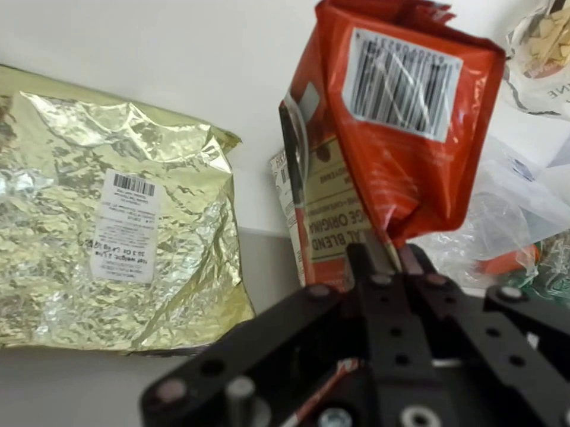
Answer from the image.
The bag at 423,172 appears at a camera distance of 15.0 centimetres.
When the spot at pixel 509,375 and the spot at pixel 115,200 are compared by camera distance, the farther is the spot at pixel 115,200.
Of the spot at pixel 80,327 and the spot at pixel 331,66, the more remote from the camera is the spot at pixel 80,327.
